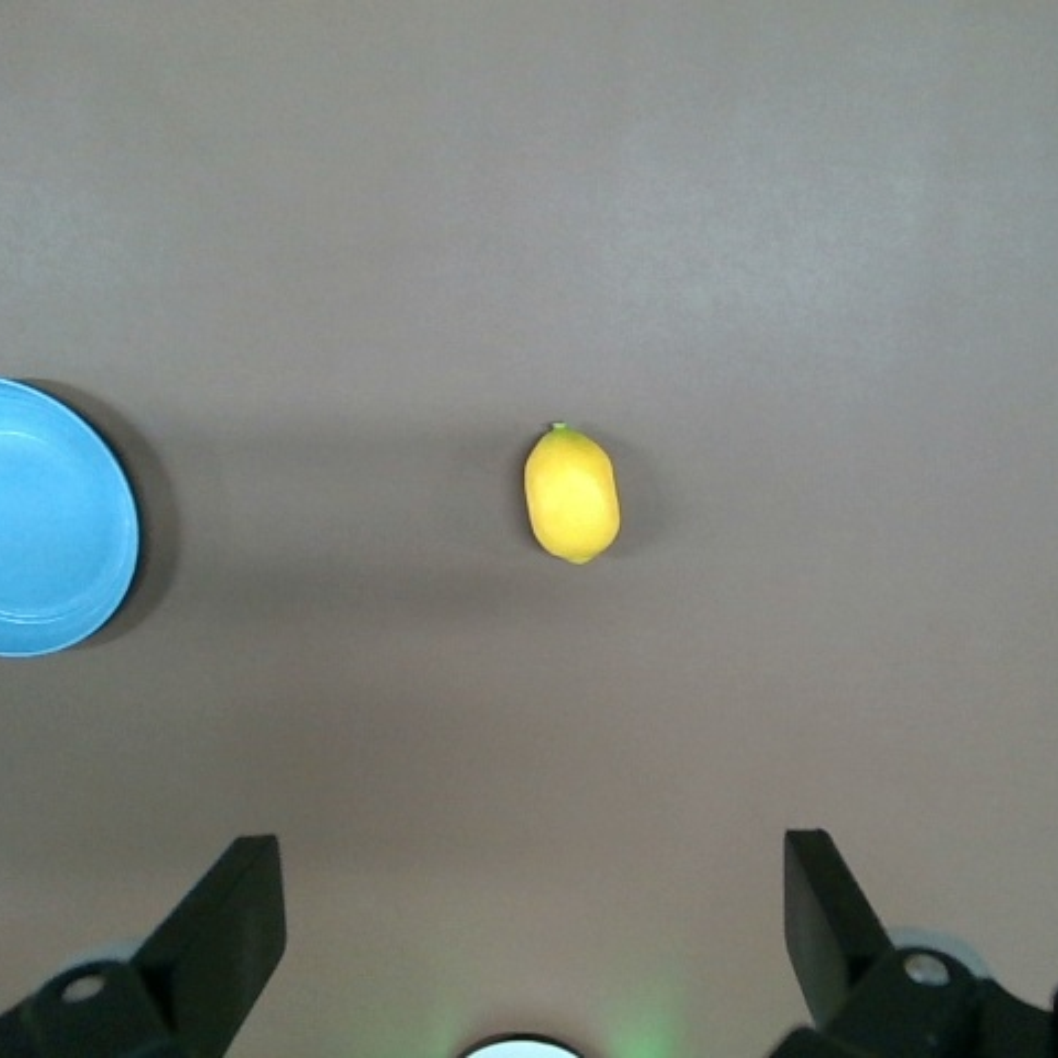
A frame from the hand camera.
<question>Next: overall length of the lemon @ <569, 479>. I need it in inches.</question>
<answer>3.7 in</answer>
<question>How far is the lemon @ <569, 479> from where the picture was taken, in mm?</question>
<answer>543 mm</answer>
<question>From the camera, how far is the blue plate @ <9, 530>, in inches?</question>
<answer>23.6 in</answer>
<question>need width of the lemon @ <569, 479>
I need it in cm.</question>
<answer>5.5 cm</answer>
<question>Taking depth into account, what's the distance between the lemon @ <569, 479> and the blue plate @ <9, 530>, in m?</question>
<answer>0.403 m</answer>
